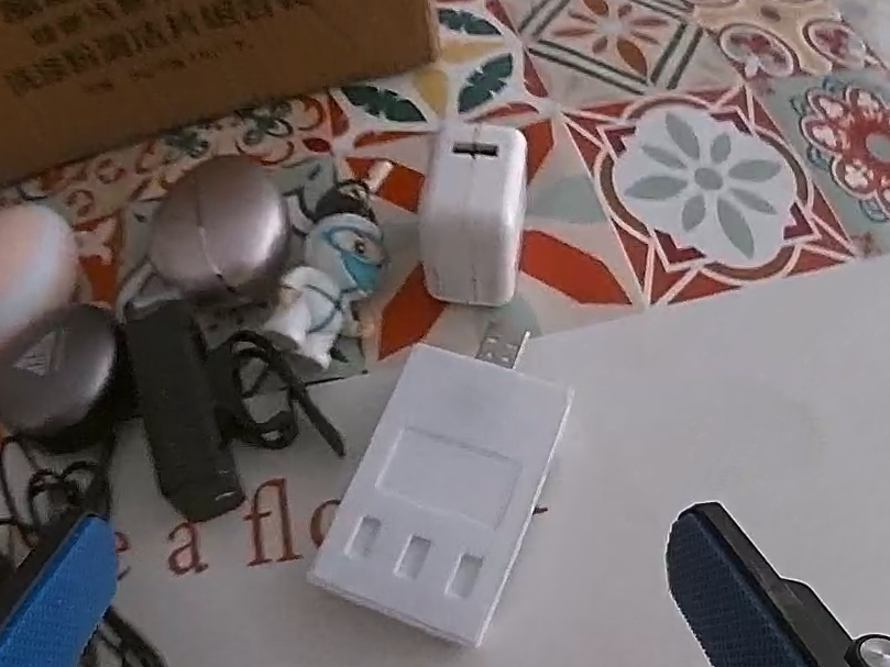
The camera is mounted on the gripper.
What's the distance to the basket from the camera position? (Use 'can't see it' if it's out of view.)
can't see it

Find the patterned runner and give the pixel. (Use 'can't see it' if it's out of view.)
column 711, row 178

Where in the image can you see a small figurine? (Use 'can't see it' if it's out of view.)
column 337, row 277

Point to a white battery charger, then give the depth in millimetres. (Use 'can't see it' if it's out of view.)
column 447, row 497, 174 millimetres

